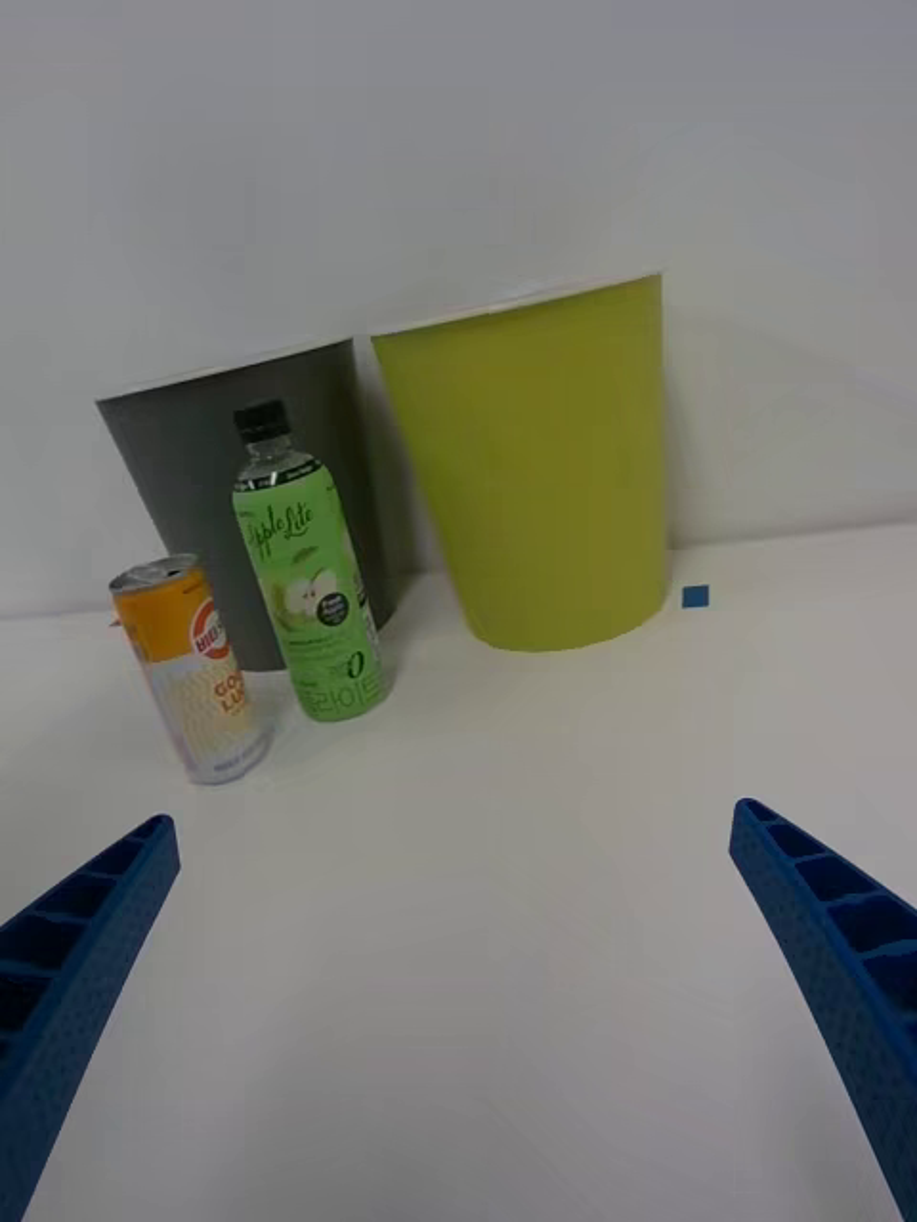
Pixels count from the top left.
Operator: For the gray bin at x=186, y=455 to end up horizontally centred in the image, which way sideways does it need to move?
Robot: right
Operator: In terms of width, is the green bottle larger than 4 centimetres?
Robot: yes
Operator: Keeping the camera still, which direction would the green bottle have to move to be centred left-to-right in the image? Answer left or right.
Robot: right
